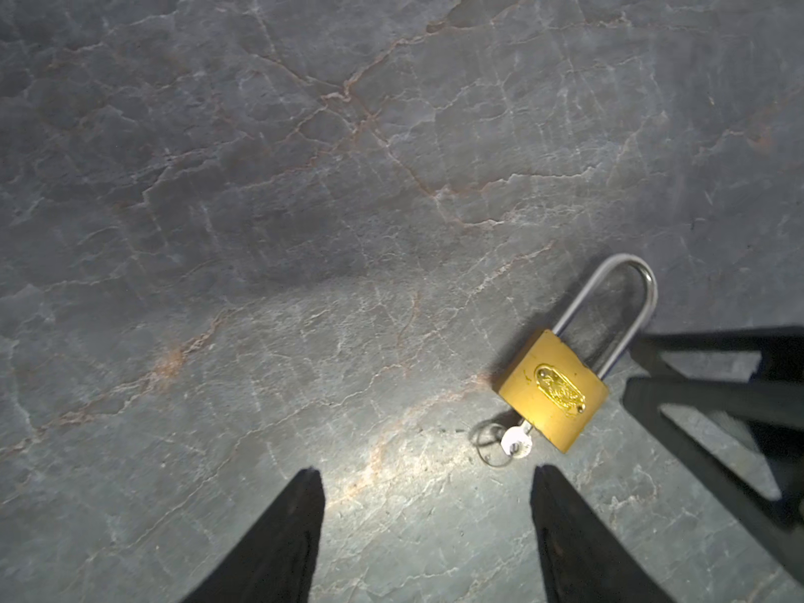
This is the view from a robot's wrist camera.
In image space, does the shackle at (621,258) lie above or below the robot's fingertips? Above
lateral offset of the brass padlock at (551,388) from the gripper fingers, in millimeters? Right 74mm
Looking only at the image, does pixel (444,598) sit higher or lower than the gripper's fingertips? Lower
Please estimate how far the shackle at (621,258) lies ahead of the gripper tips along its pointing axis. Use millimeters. 133mm
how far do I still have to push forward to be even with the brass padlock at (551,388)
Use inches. 3.4in
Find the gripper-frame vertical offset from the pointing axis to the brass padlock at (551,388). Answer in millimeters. Down 39mm
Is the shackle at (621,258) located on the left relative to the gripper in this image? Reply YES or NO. NO
